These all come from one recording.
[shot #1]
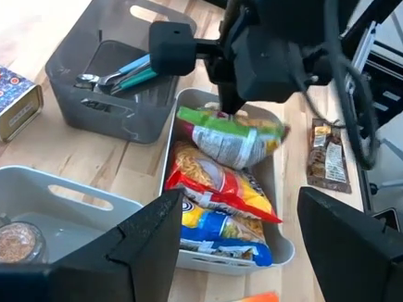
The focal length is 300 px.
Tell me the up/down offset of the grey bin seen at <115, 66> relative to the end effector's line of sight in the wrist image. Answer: up 0.017 meters
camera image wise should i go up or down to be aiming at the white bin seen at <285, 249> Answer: down
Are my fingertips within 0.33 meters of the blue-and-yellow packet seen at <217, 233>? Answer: yep
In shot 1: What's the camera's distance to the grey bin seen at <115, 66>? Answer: 0.441 meters
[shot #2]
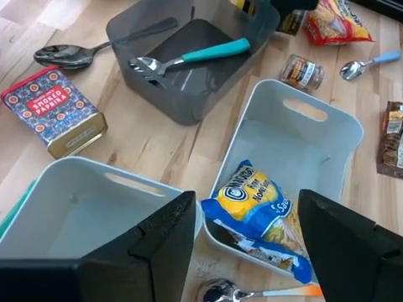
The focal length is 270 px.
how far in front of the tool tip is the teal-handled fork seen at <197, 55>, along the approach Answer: 0.313 meters
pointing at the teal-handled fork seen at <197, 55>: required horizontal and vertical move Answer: left 0.050 meters, up 0.055 meters
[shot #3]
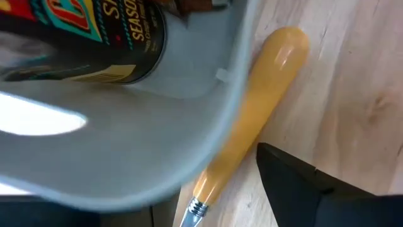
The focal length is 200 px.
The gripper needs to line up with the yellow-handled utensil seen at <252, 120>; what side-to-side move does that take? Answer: right 0.014 meters
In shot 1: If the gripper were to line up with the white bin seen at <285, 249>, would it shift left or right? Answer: right
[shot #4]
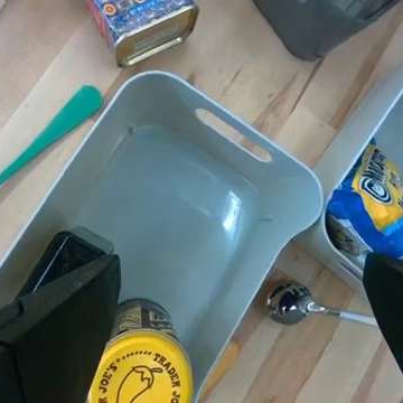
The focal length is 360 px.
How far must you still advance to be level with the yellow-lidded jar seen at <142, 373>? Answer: 0.034 meters
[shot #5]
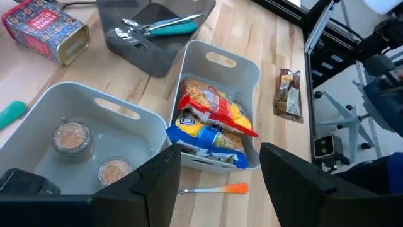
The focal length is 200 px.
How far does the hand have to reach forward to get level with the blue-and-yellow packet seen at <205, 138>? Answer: 0.123 meters
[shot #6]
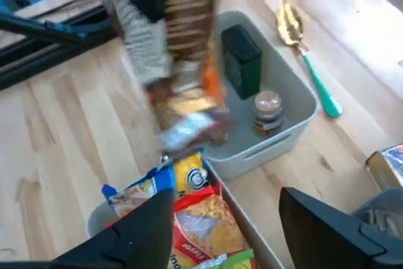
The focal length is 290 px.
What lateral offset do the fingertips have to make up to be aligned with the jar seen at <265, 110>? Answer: right 0.058 meters
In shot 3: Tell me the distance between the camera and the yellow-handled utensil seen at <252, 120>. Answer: 0.098 meters
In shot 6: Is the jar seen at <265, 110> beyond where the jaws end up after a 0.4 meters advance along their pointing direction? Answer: nope
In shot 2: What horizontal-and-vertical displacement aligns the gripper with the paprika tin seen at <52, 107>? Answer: left 0.190 meters, up 0.004 meters
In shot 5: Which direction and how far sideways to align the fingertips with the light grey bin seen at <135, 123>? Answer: left 0.102 meters
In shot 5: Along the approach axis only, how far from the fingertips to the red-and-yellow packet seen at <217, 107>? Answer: 0.160 meters
